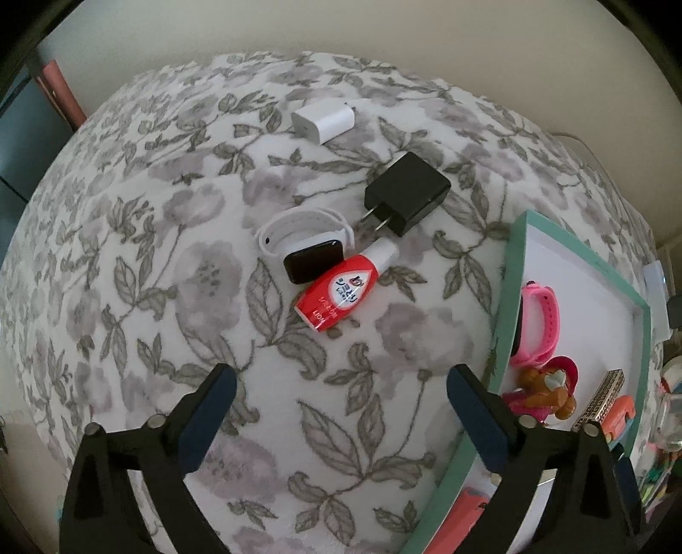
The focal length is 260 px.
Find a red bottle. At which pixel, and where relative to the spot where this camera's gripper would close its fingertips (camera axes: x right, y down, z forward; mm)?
(343, 293), offset (2, -35, 19)

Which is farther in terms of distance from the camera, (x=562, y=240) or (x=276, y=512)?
(x=562, y=240)

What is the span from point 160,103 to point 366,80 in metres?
0.33

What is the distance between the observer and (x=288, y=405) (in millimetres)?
149

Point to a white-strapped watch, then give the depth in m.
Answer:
[305,245], 0.146 m

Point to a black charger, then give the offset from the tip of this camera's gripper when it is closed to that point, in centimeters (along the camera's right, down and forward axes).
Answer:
(405,194), offset (4.4, -10.0, 3.0)

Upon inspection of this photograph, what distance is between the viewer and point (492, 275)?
172mm

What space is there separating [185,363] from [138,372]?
0.05 metres

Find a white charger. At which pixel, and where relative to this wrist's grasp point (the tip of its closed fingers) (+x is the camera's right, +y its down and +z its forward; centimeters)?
(324,120), offset (-1.3, -18.0, 5.6)

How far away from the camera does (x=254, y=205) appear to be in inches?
7.45

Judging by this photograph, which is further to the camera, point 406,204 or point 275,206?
point 275,206

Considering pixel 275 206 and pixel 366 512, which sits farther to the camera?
pixel 275 206

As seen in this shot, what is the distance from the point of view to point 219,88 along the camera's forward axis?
254 millimetres

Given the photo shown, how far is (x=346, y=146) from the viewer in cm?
20.6

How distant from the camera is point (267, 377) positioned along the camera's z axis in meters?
0.15

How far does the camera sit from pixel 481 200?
19.0 centimetres

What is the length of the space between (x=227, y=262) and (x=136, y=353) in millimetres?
107

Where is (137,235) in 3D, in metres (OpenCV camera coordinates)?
(-0.188, -0.053, 0.185)

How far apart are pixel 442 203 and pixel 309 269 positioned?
11.9 cm

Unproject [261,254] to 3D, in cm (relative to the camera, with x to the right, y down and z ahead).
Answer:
(-5.5, -2.7, 17.7)

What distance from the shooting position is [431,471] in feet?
0.44
